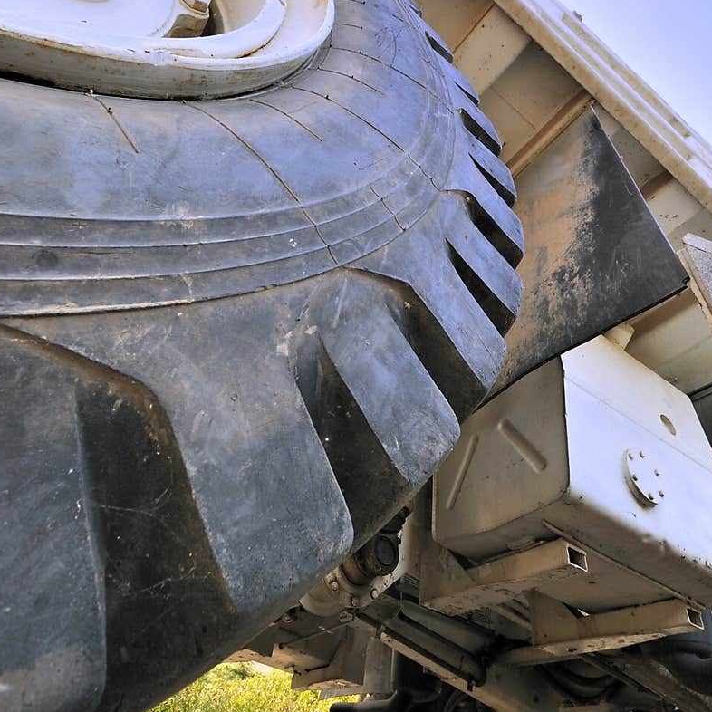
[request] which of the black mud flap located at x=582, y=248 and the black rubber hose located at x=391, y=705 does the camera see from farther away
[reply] black rubber hose
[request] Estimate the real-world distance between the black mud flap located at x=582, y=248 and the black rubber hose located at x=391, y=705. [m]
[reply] 2.06
